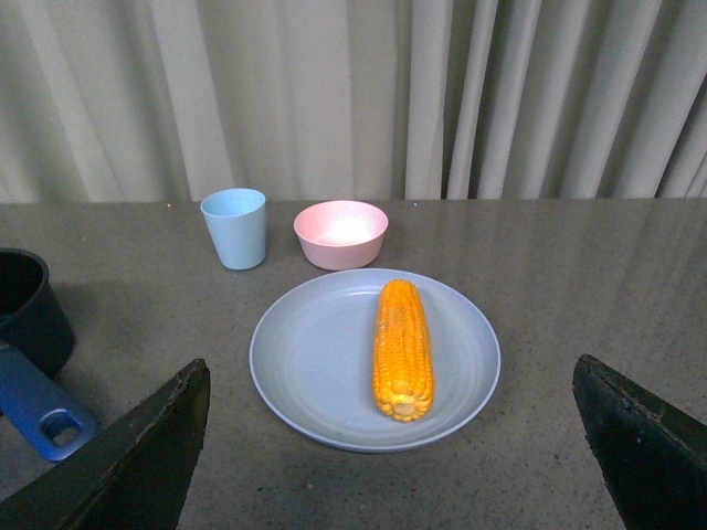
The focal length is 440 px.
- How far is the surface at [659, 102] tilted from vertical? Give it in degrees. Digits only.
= 4
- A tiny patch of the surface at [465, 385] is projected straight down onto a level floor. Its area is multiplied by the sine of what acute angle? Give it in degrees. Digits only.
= 66
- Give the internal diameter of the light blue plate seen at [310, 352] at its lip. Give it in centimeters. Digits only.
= 20.9
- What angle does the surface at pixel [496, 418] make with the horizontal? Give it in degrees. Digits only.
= 0
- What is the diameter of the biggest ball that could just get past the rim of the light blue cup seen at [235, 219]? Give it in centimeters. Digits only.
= 6.8
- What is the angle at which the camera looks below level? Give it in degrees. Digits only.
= 33
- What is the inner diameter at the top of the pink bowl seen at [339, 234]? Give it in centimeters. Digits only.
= 10.7
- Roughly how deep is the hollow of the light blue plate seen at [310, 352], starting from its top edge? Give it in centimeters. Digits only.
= 2.4
